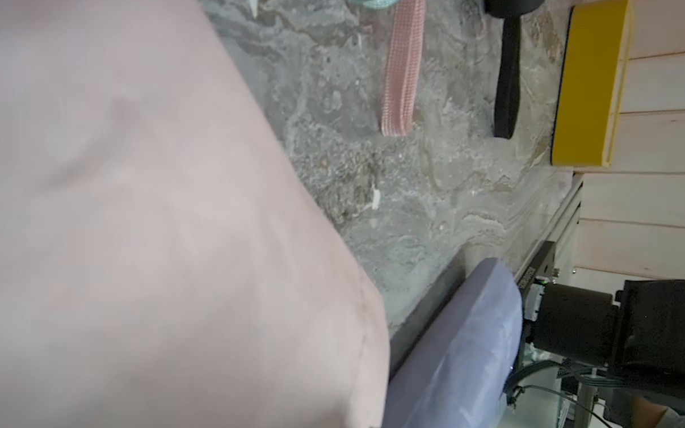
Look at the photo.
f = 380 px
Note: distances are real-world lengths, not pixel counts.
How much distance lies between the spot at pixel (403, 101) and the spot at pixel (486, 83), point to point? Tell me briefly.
I get 4.7 inches.

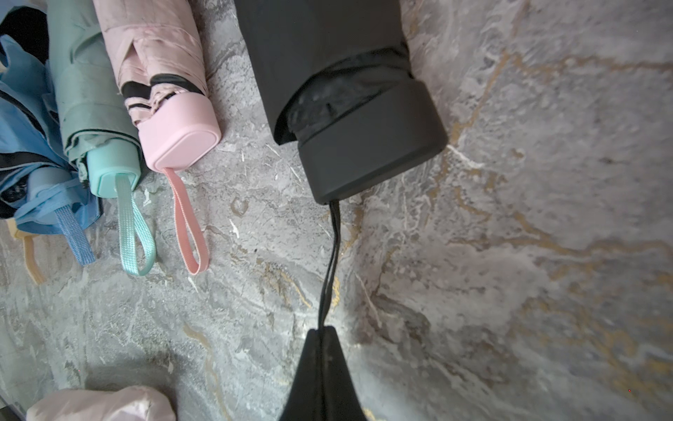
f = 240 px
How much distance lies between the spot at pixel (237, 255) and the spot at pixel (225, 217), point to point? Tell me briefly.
I get 1.0 inches.

